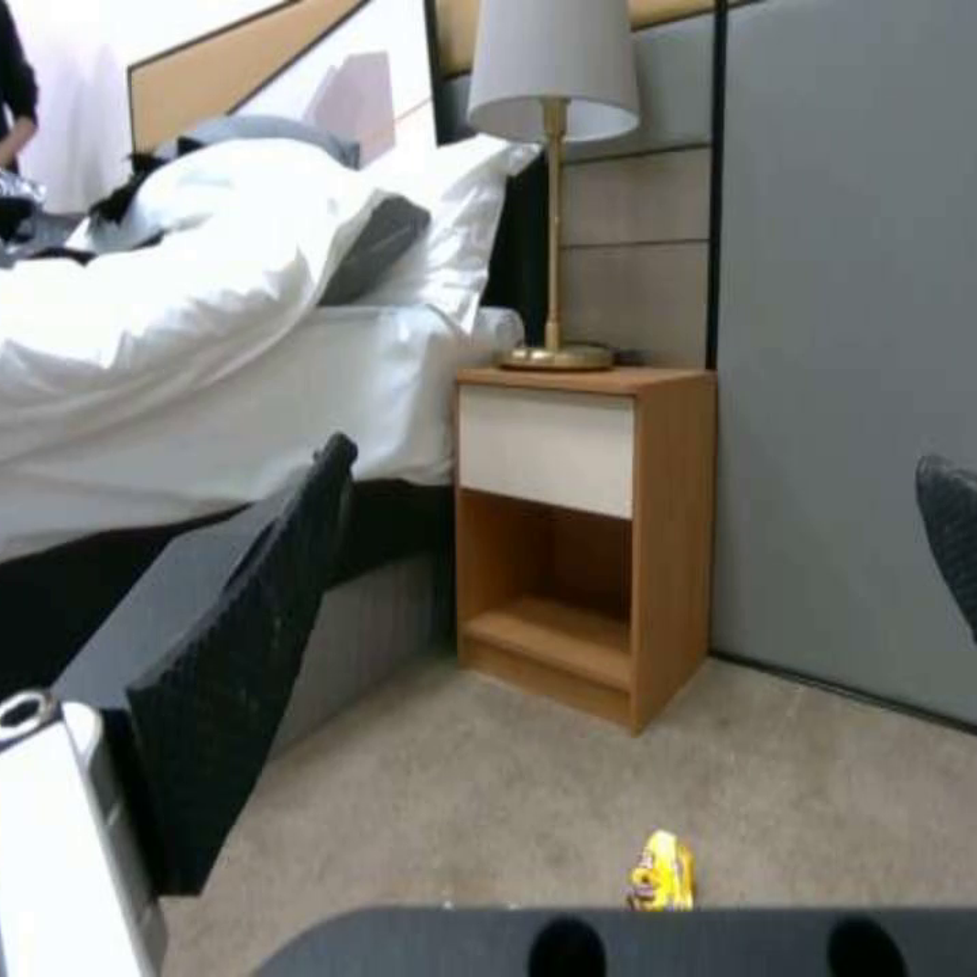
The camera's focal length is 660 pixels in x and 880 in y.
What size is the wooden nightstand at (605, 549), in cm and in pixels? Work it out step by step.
Actual span ≈ 46.4 cm
Edge pixels: (457, 548), (710, 551)
Span in the image = √((710 - 457)² + (551 - 548)²) = 253 px
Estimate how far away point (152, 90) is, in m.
2.083
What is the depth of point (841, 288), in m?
1.073
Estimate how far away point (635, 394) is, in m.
0.965
